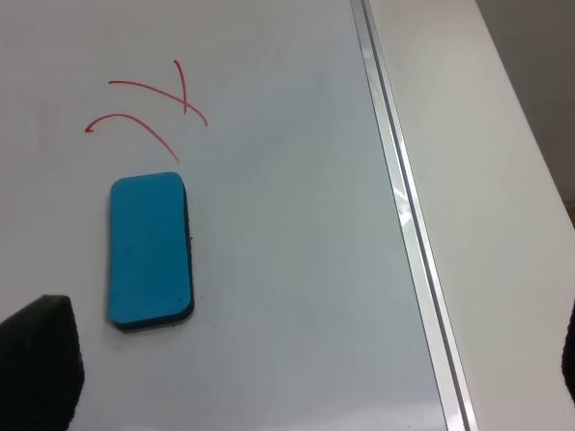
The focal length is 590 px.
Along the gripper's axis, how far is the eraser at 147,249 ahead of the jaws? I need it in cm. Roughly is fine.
roughly 26 cm
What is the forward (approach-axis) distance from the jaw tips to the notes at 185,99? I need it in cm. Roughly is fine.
roughly 42 cm
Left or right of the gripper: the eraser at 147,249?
left
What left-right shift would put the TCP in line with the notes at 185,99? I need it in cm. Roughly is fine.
10 cm to the left
